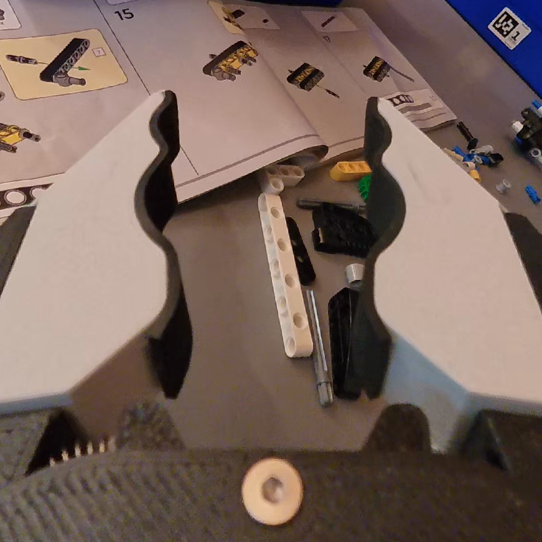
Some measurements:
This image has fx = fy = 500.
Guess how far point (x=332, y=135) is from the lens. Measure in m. 0.270
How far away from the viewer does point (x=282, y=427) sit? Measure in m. 0.185
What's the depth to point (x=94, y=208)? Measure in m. 0.093
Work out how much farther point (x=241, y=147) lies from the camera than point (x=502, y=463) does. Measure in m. 0.146
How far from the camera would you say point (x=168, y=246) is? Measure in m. 0.086
